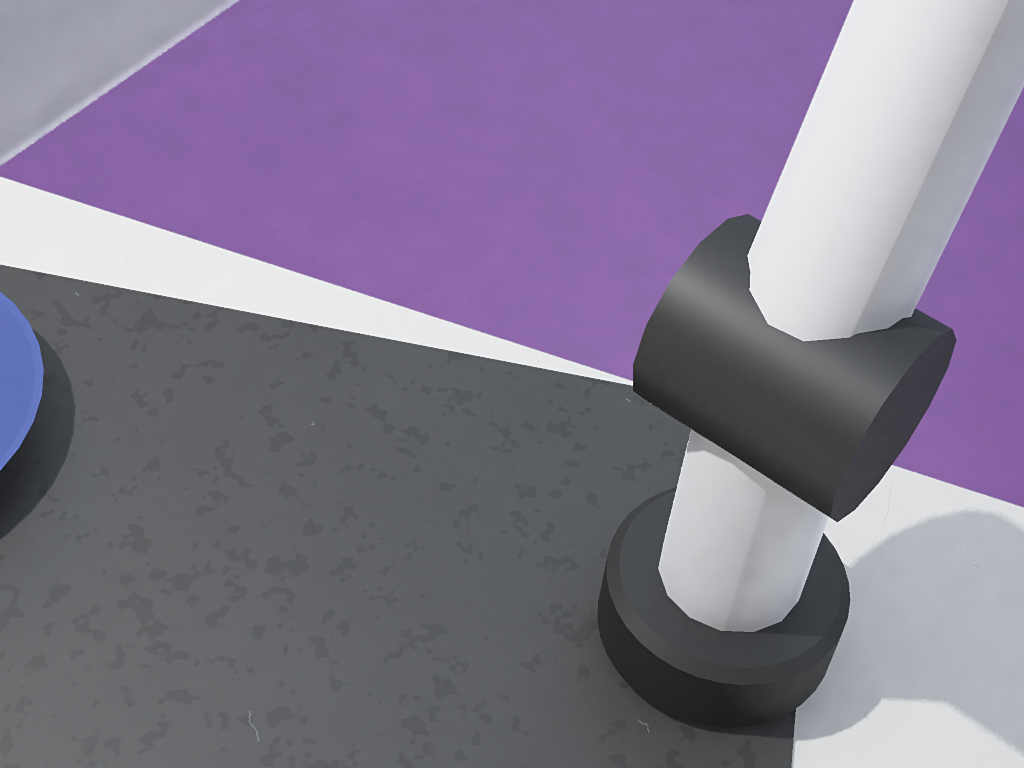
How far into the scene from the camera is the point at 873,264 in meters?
0.422

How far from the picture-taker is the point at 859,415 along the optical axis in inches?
16.80

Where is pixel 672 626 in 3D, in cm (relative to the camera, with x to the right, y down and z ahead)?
(5.3, 8.0, 52.7)

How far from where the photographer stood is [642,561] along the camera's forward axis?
21.40 inches

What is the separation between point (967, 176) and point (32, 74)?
32.2 cm

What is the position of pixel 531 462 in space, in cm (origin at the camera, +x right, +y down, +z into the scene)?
(0.8, 3.0, 61.5)

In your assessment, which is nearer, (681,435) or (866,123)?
(866,123)

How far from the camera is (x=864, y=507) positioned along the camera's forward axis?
61.4 cm

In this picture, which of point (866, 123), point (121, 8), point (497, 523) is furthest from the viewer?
point (497, 523)

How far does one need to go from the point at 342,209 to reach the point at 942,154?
149.6cm

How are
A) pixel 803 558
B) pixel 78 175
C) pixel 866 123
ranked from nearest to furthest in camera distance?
pixel 866 123 → pixel 803 558 → pixel 78 175

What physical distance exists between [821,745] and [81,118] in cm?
159.4

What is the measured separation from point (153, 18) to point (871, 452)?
1.096 ft

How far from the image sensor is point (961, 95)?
396mm

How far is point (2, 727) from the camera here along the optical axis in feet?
1.713

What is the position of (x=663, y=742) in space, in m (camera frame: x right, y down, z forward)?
(0.051, 0.121, 0.537)

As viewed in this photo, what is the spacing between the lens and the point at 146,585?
0.564 meters

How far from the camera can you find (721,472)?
0.477m

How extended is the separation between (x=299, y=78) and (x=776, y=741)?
1.608 metres

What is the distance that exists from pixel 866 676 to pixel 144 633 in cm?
25.3

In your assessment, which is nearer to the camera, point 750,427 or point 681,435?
point 750,427

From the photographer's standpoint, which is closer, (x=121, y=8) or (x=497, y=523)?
(x=121, y=8)

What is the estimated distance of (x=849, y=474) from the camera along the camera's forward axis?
1.438ft
